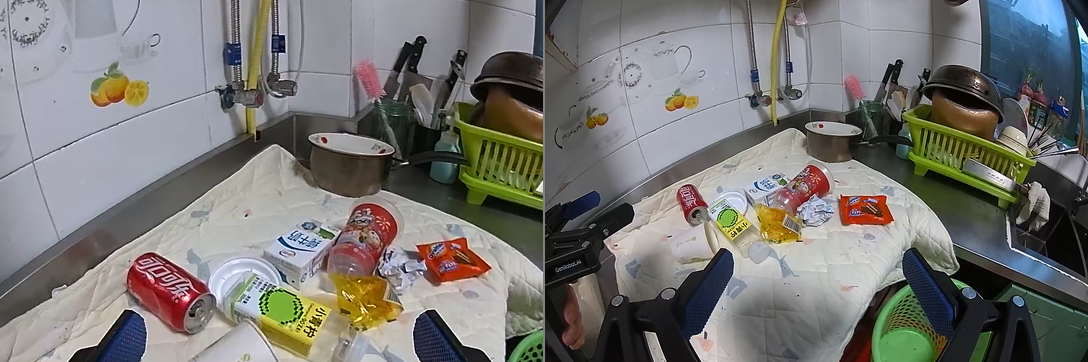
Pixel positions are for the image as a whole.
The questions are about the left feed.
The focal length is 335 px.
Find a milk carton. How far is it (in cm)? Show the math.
Location: (298, 251)
Edge pixels: (287, 231), (320, 265)
Apparent size = √((320 − 287)² + (265 − 231)²) = 47 px
Physical size ≈ 6.8 cm
Depth = focal length × physical size / apparent size = 335 × 6.8 / 47 = 48.5 cm
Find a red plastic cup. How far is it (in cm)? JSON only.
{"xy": [371, 224], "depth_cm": 45.8}
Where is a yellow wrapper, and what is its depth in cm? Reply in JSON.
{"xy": [363, 300], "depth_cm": 35.5}
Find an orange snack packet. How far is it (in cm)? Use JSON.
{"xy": [452, 259], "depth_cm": 44.0}
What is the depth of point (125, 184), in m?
0.442
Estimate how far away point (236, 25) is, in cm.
51.1
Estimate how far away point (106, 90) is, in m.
0.369
